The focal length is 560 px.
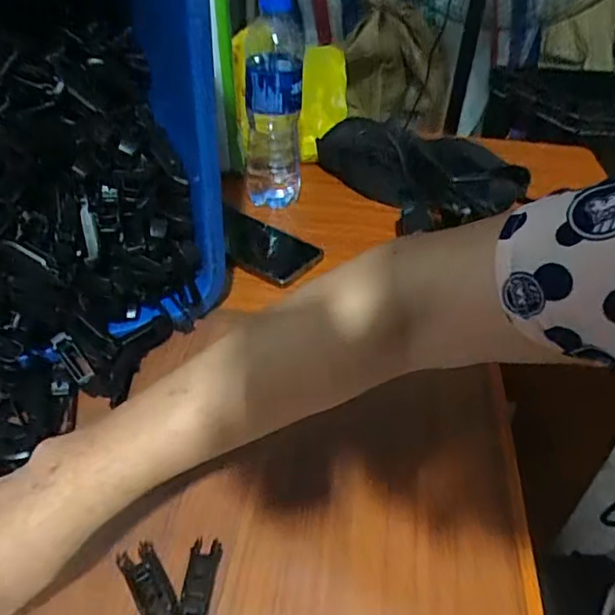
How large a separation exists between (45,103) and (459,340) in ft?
1.231

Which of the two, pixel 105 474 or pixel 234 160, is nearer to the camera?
pixel 105 474

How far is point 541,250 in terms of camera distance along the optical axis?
0.246 m

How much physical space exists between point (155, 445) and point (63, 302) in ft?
0.672

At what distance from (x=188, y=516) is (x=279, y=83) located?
45.7 centimetres

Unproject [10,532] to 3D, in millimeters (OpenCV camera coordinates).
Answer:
(-138, 104, 261)

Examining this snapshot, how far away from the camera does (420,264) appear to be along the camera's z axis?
29.3cm

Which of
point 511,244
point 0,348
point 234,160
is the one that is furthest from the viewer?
point 234,160

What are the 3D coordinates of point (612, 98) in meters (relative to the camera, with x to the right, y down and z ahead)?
(0.581, -0.399, 1.058)

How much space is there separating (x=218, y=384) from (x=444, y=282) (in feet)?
0.416

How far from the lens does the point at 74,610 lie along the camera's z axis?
32.3 cm

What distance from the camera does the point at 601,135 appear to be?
1.017 meters

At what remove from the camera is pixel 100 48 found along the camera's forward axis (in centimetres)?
47.4

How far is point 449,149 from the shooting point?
810 millimetres

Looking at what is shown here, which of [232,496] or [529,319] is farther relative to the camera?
[232,496]

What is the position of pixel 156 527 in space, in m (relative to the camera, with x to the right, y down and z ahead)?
(-0.097, 0.141, 0.361)

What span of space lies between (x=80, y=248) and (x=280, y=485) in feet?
0.812

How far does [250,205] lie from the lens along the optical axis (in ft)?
2.240

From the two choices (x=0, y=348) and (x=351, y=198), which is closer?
(x=0, y=348)

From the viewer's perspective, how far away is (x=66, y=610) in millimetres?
323

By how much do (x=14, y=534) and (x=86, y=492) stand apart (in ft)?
0.122

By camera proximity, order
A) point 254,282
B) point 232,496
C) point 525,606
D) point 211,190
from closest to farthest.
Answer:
point 525,606 → point 232,496 → point 211,190 → point 254,282

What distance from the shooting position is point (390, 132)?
0.789 meters
